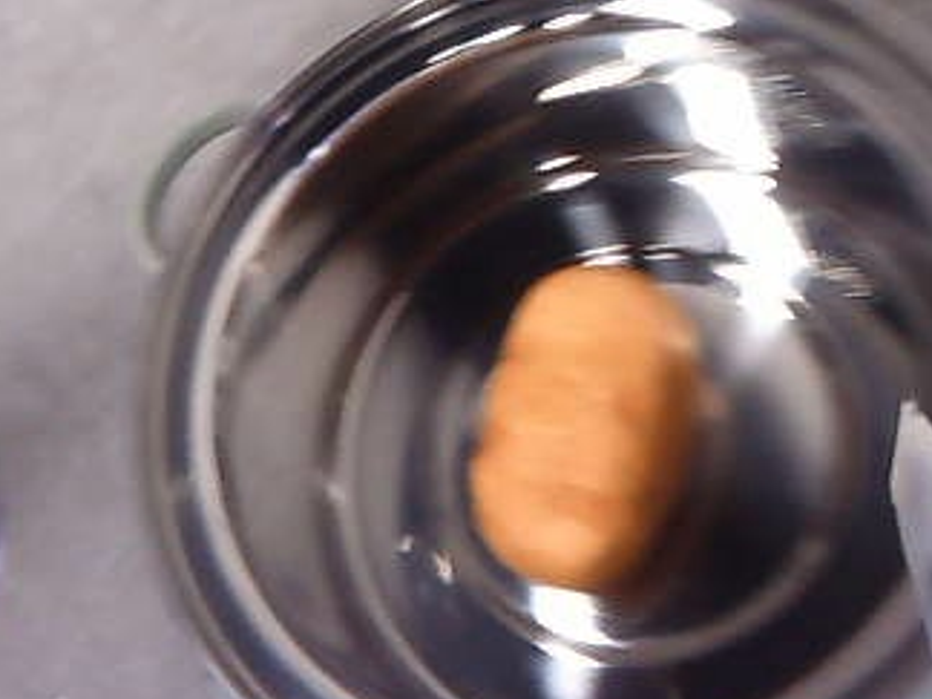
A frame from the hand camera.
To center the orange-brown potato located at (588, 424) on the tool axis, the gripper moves 3.5 cm right and 10.2 cm down.
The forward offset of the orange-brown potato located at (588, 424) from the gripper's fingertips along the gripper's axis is 18.6 cm.
